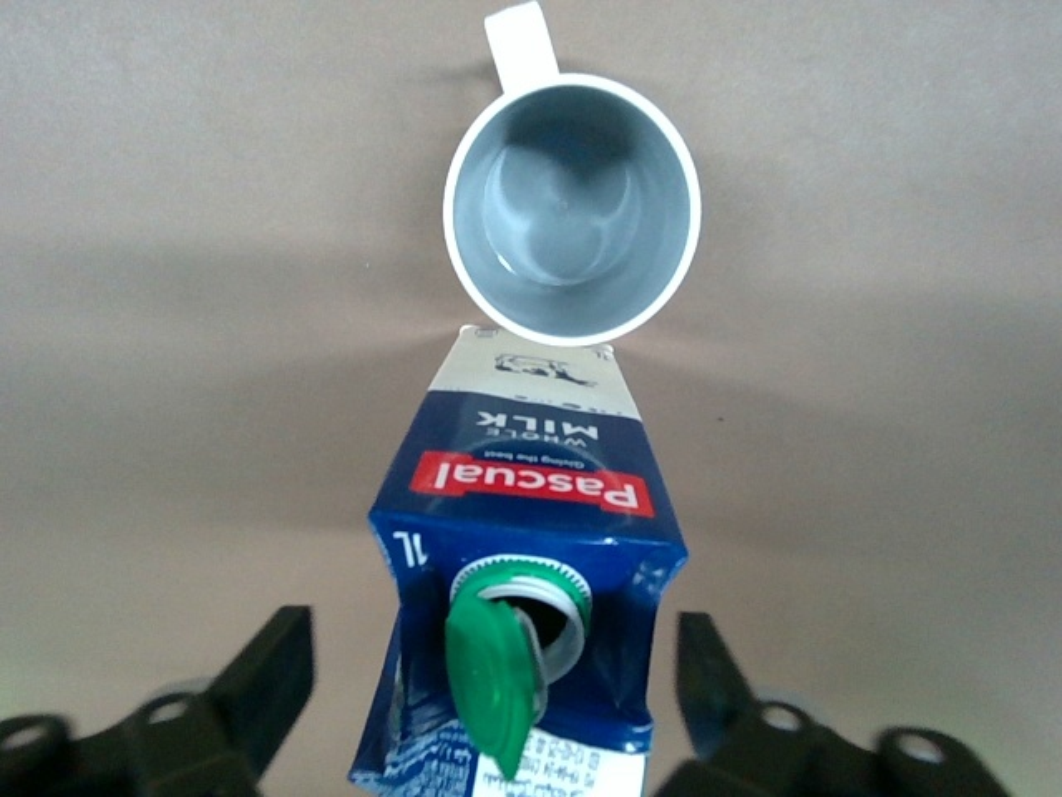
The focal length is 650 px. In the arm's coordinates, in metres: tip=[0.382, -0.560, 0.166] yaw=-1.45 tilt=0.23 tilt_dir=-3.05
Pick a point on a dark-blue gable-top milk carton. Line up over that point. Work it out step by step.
Dark-blue gable-top milk carton: pixel (525, 527)
Going straight down, the gripper lands at: (495, 648)
Error right in the picture ≈ 0.009 m
Error up in the picture ≈ 0.044 m
Picture right, in the arm's axes = (cos(yaw), sin(yaw)) = (cos(-1.45), sin(-1.45)) = (0.121, -0.993)
Picture up, in the arm's axes = (-sin(yaw), cos(yaw)) = (0.993, 0.121)
Move = error right × picture right + error up × picture up = 0.009 × (0.121, -0.993) + 0.044 × (0.993, 0.121) = (0.045, -0.004) m
Goal = tip + move = (0.382, -0.560) + (0.045, -0.004) = (0.427, -0.564) m
Length of the move = √(0.045² + (-0.004)²) = 0.045 m
Already lined up (within 0.02 m)? 0.045 ≥ 0.02, so no
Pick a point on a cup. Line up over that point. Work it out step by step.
Cup: pixel (573, 191)
Going straight down, the gripper lands at: (495, 648)
Error right in the picture ≈ 0.029 m
Error up in the picture ≈ 0.111 m
Picture right, in the arm's axes = (cos(yaw), sin(yaw)) = (cos(-1.45), sin(-1.45)) = (0.121, -0.993)
Picture up, in the arm's axes = (-sin(yaw), cos(yaw)) = (0.993, 0.121)
Move = error right × picture right + error up × picture up = 0.029 × (0.121, -0.993) + 0.111 × (0.993, 0.121) = (0.114, -0.015) m
Goal = tip + move = (0.382, -0.560) + (0.114, -0.015) = (0.496, -0.575) m
Length of the move = √(0.114² + (-0.015)²) = 0.115 m
Already lined up (within 0.02 m)? 0.115 ≥ 0.02, so no
